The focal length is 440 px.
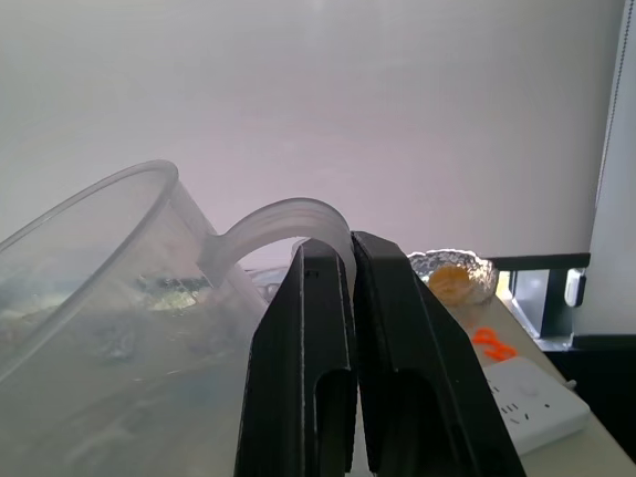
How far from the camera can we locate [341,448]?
0.213 ft

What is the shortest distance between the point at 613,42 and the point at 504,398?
61.6 cm

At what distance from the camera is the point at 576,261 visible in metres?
0.827

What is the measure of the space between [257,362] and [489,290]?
584 millimetres

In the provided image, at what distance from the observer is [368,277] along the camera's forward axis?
7.6cm

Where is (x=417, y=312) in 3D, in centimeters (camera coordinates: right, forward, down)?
(1.5, 6.9, 1.2)

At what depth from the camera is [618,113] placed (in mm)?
733

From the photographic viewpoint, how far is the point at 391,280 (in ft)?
0.244

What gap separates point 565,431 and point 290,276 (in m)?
0.432

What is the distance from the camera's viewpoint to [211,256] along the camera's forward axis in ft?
0.336

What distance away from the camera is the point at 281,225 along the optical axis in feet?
0.302

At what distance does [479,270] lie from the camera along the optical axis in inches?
25.41

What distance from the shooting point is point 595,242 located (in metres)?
0.811

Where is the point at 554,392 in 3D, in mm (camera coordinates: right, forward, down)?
(233, 435, 151)

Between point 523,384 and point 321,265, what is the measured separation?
0.450 meters

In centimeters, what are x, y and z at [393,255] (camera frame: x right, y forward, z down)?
(1.4, 8.1, 0.3)
